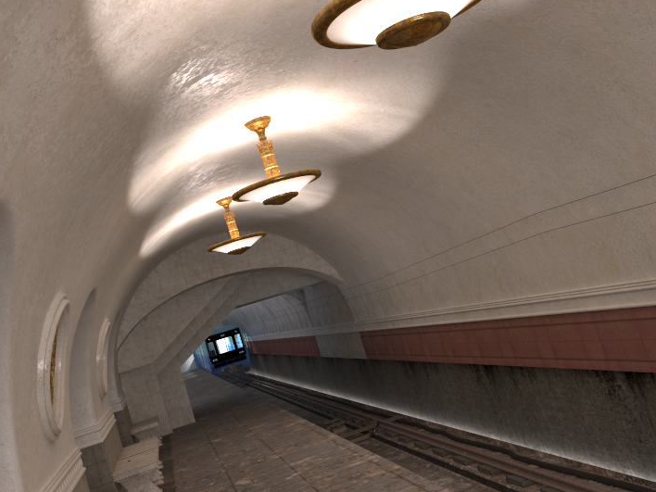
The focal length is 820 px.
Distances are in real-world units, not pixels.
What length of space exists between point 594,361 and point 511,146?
8.80 feet

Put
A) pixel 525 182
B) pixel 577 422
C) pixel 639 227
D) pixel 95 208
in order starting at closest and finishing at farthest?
pixel 95 208 → pixel 639 227 → pixel 525 182 → pixel 577 422

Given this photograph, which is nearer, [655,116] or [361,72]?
[655,116]

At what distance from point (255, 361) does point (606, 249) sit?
37592mm

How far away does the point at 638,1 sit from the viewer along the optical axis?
18.1ft

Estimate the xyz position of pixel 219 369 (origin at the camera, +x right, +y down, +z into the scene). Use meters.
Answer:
(-5.74, 6.50, 43.52)

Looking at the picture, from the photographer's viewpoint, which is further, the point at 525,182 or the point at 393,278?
the point at 393,278

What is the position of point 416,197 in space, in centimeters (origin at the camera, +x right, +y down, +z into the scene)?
(124, -68, 1153)

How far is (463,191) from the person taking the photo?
10260 millimetres

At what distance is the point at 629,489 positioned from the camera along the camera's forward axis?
29.4 ft

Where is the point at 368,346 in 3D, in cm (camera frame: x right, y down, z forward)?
(94, 232, 1909)

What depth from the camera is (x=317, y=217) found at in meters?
15.4

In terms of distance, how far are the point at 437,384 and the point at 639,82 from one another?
975 cm

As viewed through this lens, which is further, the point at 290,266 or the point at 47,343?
the point at 290,266

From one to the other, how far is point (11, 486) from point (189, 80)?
313 cm

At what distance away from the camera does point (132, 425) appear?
18.2 metres

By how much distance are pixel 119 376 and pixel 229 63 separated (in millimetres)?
13670

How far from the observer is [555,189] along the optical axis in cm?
850

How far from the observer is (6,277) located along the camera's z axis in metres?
4.85

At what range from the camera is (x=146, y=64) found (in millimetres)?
5167

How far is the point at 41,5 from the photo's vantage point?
10.5 feet

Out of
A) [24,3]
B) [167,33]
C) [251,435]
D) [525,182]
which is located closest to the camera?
[24,3]

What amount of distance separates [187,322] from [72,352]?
789 centimetres
